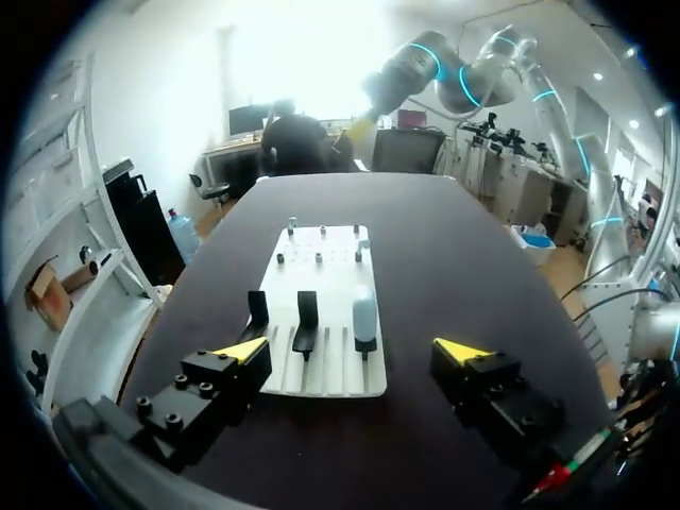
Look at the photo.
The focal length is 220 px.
In camera coordinates, the surface at (x=279, y=194) has a depth of 573 millimeters.
Looking through the camera, the surface at (x=388, y=140) is about 1134 millimeters away.
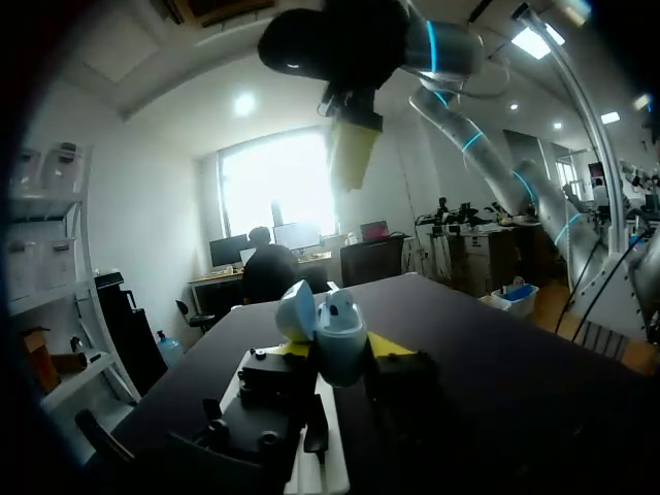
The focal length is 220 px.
In camera coordinates, the surface at (x=494, y=233) has a depth of 1367 millimeters.
Looking through the camera, the surface at (x=357, y=154) is about 115 millimeters away.
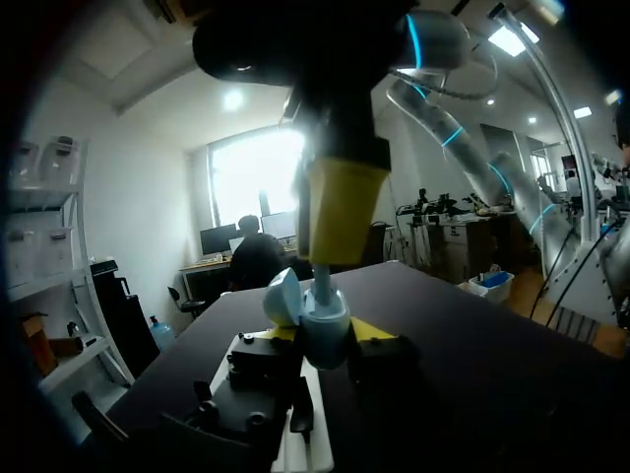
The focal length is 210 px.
In camera coordinates, the surface at (x=214, y=126) has a depth of 2149 millimeters.
Looking through the camera, the surface at (x=172, y=151) is about 2044 millimeters away.
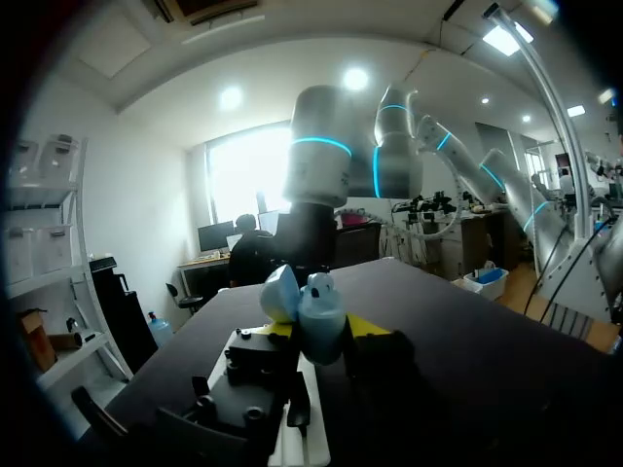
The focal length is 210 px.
In camera coordinates, the surface at (x=321, y=380) has a depth of 213 millimeters.
Looking through the camera, the surface at (x=437, y=179) is about 2700 millimeters away.
